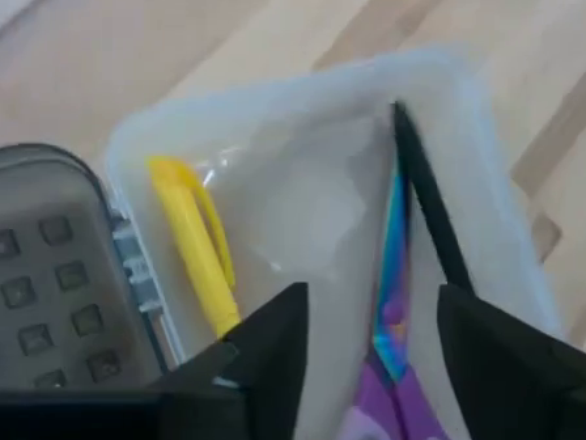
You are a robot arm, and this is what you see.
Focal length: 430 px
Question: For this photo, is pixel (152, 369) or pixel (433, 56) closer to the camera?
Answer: pixel (152, 369)

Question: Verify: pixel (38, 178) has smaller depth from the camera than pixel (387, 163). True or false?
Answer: true

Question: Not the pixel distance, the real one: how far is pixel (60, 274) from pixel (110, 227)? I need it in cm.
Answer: 2.3

